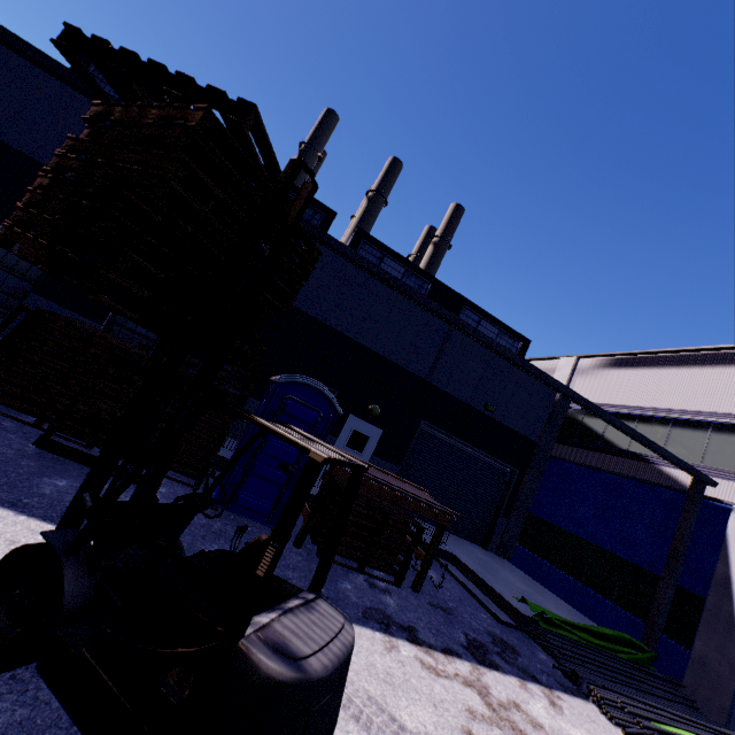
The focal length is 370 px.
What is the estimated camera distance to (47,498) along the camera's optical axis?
464 centimetres

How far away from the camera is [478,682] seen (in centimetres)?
531

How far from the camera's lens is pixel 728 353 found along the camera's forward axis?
475 inches

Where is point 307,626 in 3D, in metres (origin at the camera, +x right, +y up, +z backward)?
(-0.39, -1.66, -2.35)

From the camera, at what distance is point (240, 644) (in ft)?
6.53

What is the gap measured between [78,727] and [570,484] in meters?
16.3

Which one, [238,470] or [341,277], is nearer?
[238,470]

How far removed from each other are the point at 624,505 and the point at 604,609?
10.9ft

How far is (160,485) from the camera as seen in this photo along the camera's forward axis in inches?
247

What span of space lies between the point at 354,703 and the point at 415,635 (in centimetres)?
238

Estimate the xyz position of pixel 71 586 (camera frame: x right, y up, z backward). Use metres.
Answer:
(-2.00, -1.48, -2.48)

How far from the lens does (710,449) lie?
446 inches

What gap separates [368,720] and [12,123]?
53.5ft

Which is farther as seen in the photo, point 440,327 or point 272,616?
point 440,327

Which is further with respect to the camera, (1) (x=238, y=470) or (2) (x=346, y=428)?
(2) (x=346, y=428)

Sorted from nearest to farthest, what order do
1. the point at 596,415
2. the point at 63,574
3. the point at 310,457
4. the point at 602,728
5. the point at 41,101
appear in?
the point at 310,457 < the point at 63,574 < the point at 602,728 < the point at 596,415 < the point at 41,101

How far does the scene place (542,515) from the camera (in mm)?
15234

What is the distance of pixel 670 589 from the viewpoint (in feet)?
32.6

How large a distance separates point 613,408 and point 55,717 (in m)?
17.2

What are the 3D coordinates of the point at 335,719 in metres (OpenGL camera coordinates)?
(-0.20, -2.24, -2.34)

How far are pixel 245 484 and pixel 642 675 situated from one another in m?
10.4

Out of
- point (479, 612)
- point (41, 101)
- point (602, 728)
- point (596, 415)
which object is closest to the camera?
point (602, 728)

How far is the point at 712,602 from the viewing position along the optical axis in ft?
30.9
